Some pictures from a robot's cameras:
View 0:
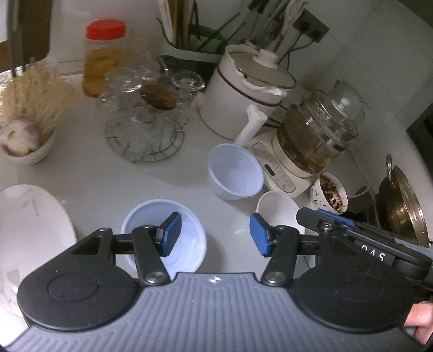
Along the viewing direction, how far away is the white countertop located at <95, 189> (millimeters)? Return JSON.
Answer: {"estimate_mm": 294}
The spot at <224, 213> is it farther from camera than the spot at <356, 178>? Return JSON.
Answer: {"estimate": false}
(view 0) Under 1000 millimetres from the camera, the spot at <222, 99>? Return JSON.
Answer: {"estimate": true}
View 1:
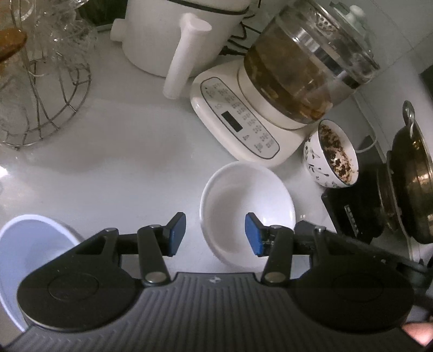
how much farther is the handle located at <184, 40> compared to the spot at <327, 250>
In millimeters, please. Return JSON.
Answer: {"estimate_mm": 95}
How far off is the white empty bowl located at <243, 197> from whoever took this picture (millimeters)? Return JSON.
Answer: {"estimate_mm": 253}
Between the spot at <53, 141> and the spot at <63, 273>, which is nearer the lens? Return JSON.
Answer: {"estimate": "spot at <63, 273>"}
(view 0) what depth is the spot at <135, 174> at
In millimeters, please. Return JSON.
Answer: {"estimate_mm": 343}
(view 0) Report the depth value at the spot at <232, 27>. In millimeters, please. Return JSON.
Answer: {"estimate_mm": 457}
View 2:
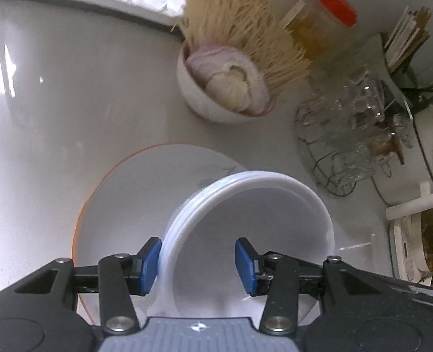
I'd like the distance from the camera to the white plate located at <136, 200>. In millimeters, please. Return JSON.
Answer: {"estimate_mm": 202}
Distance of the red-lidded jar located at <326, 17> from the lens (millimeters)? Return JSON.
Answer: {"estimate_mm": 343}
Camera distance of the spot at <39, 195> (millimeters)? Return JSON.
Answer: {"estimate_mm": 195}
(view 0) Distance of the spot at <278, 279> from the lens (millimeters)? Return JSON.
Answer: {"estimate_mm": 59}
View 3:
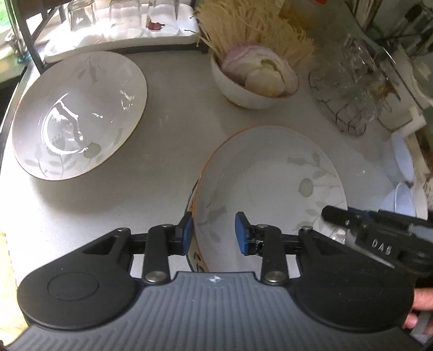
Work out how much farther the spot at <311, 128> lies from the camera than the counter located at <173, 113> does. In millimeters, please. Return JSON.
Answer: {"estimate_mm": 57}
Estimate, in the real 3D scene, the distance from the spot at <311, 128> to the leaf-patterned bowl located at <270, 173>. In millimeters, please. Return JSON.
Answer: {"estimate_mm": 148}
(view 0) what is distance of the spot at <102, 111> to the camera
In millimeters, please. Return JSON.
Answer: {"estimate_mm": 288}
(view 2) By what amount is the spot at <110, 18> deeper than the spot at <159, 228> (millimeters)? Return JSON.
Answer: {"estimate_mm": 73}
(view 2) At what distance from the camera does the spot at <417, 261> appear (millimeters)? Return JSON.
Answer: {"estimate_mm": 453}
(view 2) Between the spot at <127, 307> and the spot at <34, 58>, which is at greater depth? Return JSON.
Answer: {"estimate": "spot at <34, 58>"}
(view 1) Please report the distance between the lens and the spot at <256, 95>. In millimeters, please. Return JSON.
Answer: {"estimate_mm": 262}
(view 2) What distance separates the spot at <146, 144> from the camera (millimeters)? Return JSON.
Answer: {"estimate_mm": 265}
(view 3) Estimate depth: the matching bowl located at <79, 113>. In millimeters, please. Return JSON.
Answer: {"estimate_mm": 210}
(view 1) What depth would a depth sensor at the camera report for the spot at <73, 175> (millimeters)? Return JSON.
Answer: {"estimate_mm": 185}
